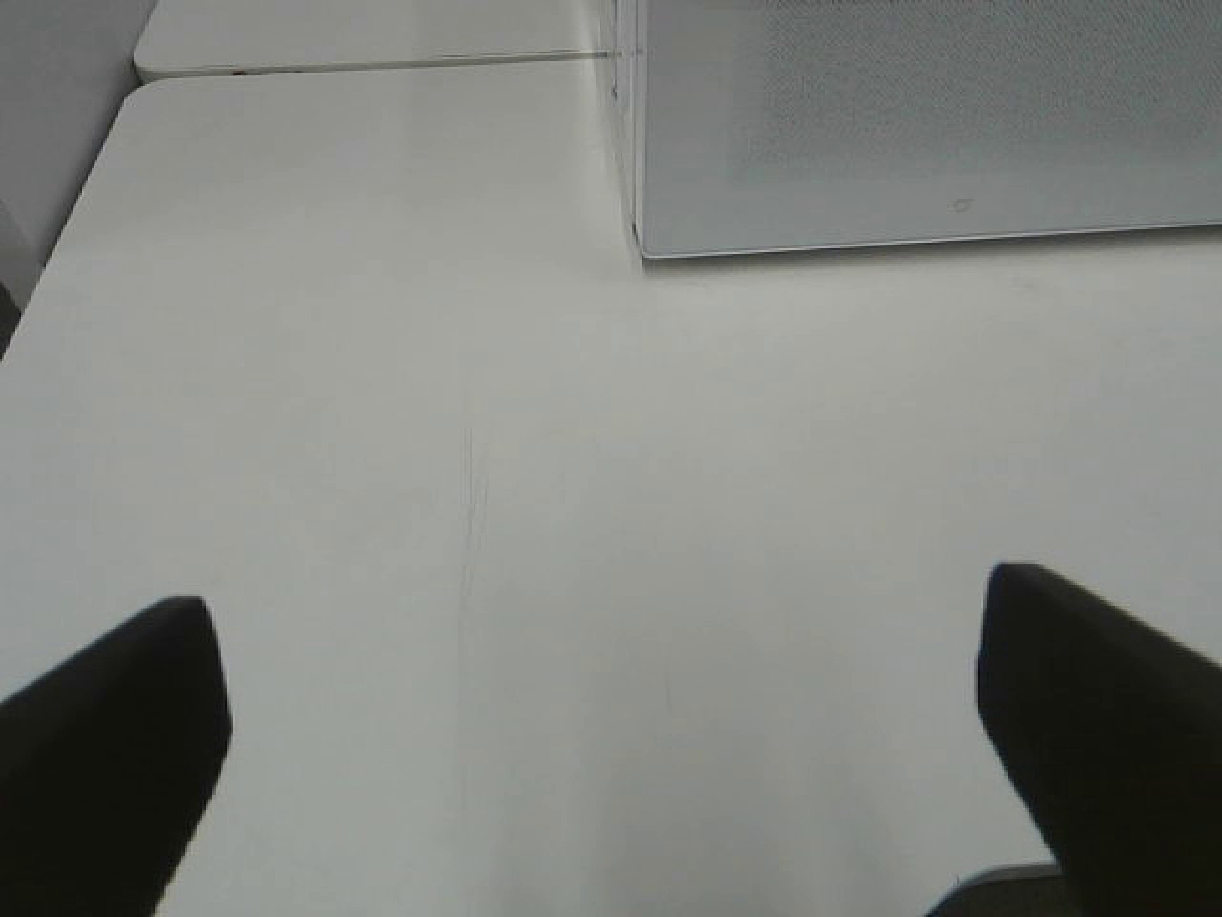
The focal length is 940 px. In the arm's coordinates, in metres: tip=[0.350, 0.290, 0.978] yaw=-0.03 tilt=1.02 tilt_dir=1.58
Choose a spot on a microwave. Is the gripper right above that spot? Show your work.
Microwave: at (783, 125)
Spot straight below the gripper: below the picture
Error right in the picture ≈ 0.080 m
Error up in the picture ≈ 0.354 m
Picture right, in the arm's axes = (cos(yaw), sin(yaw)) = (cos(-0.03), sin(-0.03)) = (1.000, -0.030)
Picture up, in the arm's axes = (-sin(yaw), cos(yaw)) = (0.030, 1.000)
Move = error right * picture right + error up * picture up = 0.080 * (1.000, -0.030) + 0.354 * (0.030, 1.000) = (0.091, 0.352) m
New position = tip + move = (0.350, 0.290) + (0.091, 0.352) = (0.441, 0.642) m
Length of the move = sqrt(0.091^2 + 0.352^2) = 0.364 m
Lined up (within 0.02 m)? 0.364 >= 0.02, so no
